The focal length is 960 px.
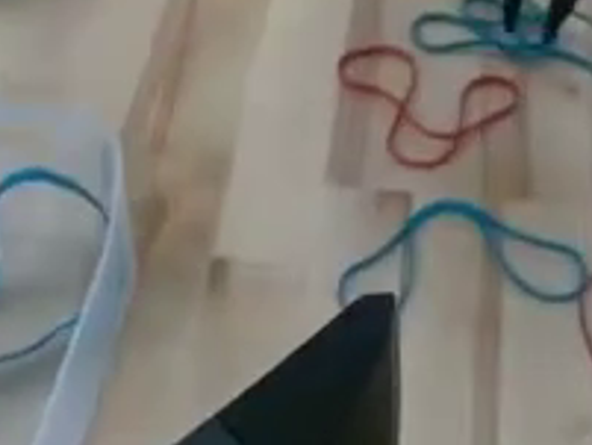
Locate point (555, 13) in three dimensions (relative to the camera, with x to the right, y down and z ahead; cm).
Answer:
(11.6, -9.4, 41.2)

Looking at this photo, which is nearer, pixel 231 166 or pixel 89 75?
pixel 231 166

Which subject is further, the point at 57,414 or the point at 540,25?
the point at 540,25

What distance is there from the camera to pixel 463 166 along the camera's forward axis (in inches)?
18.08

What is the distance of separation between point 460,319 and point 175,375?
0.403 feet

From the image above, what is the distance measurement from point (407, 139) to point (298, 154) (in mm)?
54

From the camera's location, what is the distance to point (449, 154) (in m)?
0.463

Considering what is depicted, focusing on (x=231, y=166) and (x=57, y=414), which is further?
(x=231, y=166)

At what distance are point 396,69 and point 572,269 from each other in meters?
0.144

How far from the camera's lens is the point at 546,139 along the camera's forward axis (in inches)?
18.30

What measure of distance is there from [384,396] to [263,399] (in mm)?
15

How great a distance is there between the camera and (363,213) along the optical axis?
44.8 centimetres

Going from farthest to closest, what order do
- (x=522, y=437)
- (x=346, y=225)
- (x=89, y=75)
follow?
(x=89, y=75), (x=346, y=225), (x=522, y=437)

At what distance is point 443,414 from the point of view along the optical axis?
39.4 centimetres

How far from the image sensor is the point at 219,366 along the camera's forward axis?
41.3cm

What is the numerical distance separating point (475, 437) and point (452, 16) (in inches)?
9.33

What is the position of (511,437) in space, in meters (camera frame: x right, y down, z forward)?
(0.089, 0.088, 0.386)

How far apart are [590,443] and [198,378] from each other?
0.537 ft

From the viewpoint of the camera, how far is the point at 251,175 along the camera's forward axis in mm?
464

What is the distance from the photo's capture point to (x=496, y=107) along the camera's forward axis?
0.477 m

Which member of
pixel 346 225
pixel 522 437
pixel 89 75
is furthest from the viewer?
pixel 89 75

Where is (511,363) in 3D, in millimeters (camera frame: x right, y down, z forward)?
(93, 60, 403)

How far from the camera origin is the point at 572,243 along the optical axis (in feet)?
1.419
